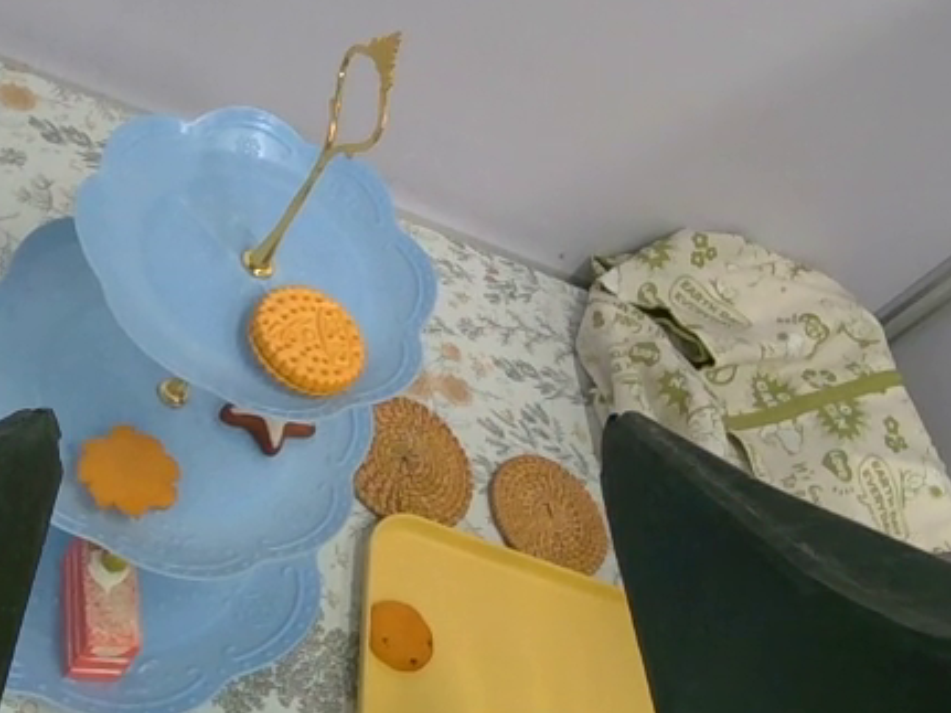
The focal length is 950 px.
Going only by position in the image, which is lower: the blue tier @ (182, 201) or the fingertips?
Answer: The fingertips
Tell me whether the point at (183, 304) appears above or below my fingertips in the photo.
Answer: Above
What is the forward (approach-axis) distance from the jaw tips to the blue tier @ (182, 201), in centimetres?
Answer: 20.7 cm
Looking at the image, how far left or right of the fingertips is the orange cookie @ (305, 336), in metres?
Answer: Left: 0.014 m
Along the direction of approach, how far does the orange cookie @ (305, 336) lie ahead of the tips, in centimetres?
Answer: 14.7 cm
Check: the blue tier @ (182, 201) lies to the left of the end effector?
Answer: Yes
